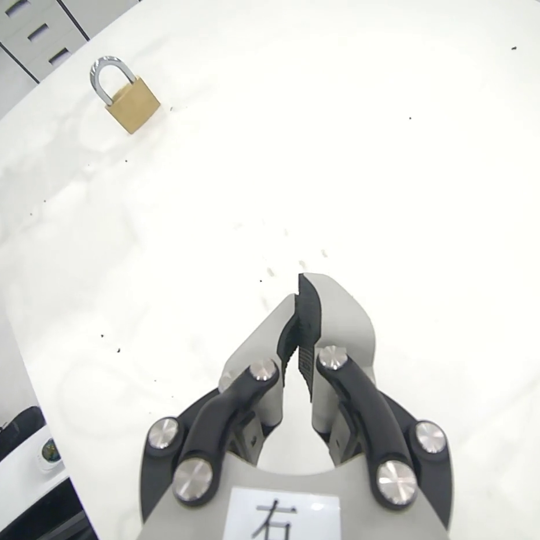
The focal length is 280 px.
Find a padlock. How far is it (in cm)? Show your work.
Position in the image: (134, 102)
Endpoints: (106, 105), (136, 77)
Span in pixels = √((136 − 106)² + (105 − 77)²) = 41 px
Real span ≈ 4.0 cm
Depth = focal length × real span / span in pixels = 280 × 4.0 / 41 = 27.3 cm
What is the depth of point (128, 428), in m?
0.201
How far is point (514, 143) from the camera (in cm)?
19.4
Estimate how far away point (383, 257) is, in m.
0.193
